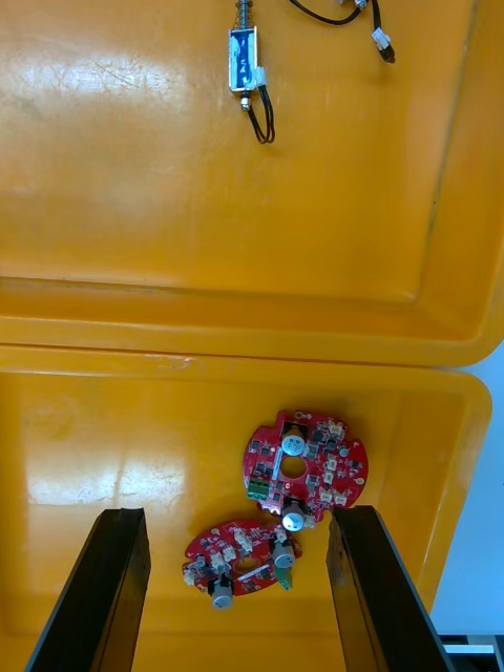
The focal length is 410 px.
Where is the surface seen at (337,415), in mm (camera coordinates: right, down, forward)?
(70, 66, 302)

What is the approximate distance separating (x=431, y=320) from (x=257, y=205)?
4.99 inches

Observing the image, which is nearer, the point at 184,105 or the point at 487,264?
the point at 487,264

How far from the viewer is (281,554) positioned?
0.312m

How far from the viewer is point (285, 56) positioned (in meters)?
0.232

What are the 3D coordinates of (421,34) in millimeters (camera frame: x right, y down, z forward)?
(102, -166, 232)

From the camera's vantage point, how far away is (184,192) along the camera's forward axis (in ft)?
0.826

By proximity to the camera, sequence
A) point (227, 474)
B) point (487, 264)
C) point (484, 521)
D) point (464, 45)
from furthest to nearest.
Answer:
point (484, 521), point (227, 474), point (464, 45), point (487, 264)

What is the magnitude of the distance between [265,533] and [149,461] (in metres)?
0.105

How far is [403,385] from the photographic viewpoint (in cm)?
22.5

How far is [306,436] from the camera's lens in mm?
289

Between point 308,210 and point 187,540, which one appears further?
point 187,540

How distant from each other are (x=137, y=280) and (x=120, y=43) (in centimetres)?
13.4

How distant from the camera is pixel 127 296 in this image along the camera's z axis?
251mm

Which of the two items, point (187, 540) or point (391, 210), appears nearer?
point (391, 210)

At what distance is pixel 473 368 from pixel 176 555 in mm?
272

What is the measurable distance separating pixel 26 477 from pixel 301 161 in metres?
0.295

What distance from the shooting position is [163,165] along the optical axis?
24.6 cm

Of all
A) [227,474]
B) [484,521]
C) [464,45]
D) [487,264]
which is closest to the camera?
[487,264]

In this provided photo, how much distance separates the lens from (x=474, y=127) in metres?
0.230

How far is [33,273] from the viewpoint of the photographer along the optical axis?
261mm

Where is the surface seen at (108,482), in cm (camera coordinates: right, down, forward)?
(-10.1, 11.8, 31.0)

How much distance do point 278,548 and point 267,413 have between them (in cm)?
11.0
